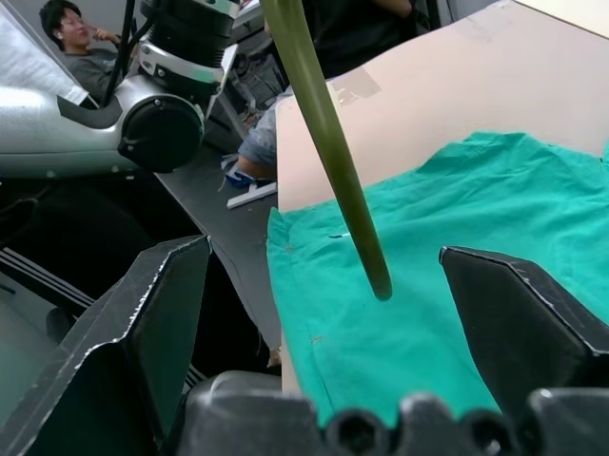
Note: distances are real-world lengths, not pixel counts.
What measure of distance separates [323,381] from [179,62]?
0.820ft

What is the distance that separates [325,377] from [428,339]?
2.70 inches

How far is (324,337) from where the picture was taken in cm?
26.4

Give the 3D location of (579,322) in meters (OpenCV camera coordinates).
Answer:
(0.046, 0.016, 0.061)

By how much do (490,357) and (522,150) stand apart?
27.5 cm

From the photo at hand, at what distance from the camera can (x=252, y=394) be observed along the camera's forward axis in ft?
0.165

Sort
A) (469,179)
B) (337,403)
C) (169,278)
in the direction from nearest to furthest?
(169,278) < (337,403) < (469,179)

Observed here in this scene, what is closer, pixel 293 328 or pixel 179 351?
pixel 179 351

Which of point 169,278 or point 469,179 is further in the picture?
point 469,179

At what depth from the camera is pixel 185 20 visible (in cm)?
27.2

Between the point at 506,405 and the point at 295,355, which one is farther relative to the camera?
the point at 295,355

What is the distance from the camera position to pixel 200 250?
0.092 meters

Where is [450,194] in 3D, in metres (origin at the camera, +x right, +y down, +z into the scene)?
(0.126, -0.028, 0.315)

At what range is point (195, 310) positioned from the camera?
0.087 meters

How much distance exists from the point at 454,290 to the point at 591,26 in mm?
470

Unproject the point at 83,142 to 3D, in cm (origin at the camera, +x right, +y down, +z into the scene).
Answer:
(-16.8, -6.6, 29.2)

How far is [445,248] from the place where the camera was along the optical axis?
0.103 m

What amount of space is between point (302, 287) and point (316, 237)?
0.058m

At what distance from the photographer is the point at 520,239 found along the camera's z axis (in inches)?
10.09

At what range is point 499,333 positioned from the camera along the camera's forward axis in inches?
3.04

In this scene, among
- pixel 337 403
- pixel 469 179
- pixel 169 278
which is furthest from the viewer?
pixel 469 179

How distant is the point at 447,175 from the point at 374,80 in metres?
0.270

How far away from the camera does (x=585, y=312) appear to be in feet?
0.210
